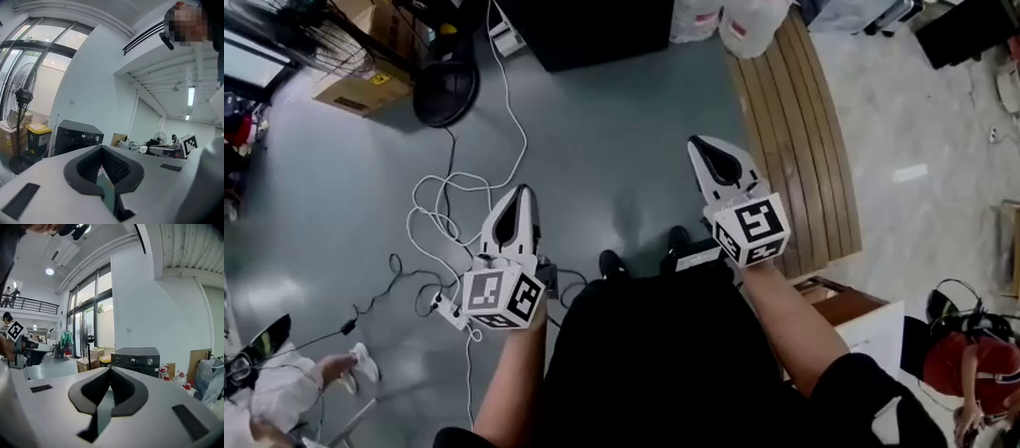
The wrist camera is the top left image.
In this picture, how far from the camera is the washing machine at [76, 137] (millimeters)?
Approximately 665 millimeters
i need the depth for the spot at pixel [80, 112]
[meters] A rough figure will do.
Approximately 1.39 meters
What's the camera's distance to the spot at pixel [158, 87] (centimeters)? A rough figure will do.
Approximately 235 centimeters
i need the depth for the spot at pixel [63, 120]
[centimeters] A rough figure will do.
Approximately 91 centimeters
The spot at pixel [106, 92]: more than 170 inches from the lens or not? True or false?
False
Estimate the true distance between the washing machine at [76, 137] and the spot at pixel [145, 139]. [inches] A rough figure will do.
Approximately 161 inches
